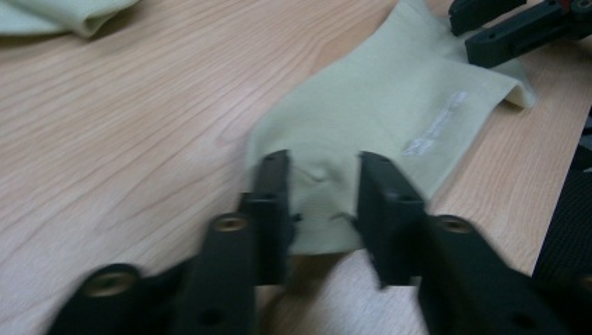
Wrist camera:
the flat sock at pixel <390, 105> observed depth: 5.4 inches
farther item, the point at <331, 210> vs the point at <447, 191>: The point at <447, 191>
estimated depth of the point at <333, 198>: 3.9 inches
